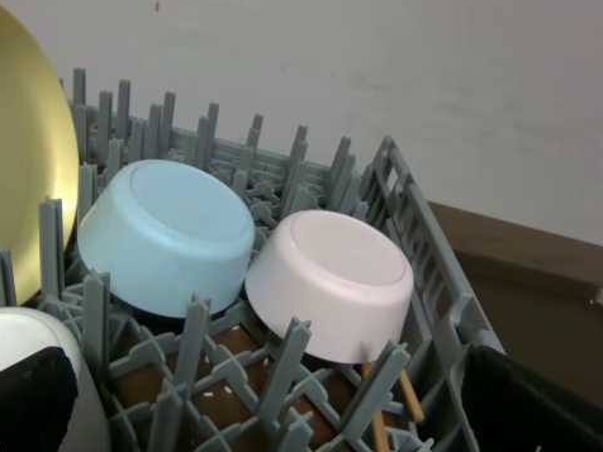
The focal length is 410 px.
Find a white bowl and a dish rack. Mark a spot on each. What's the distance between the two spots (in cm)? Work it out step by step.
White bowl: pixel (328, 276), depth ≈ 24.3 cm
Dish rack: pixel (213, 386), depth ≈ 26.8 cm
Difference across the image ≈ 10.4 cm
Depth difference = 26.8 - 24.3 = 2.5 cm
Distance = √(difference across the image² + depth difference²) = √(10.4² + 2.5²) = 10.7 cm
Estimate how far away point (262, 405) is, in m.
0.240
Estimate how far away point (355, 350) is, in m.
0.249
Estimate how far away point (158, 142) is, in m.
0.500
